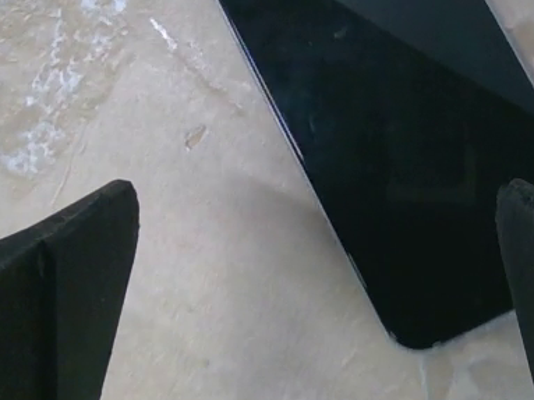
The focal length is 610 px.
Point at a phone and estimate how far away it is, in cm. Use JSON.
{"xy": [417, 123], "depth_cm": 18.1}
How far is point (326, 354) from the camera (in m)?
0.19
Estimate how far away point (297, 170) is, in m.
0.19
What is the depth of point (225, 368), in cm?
19.2
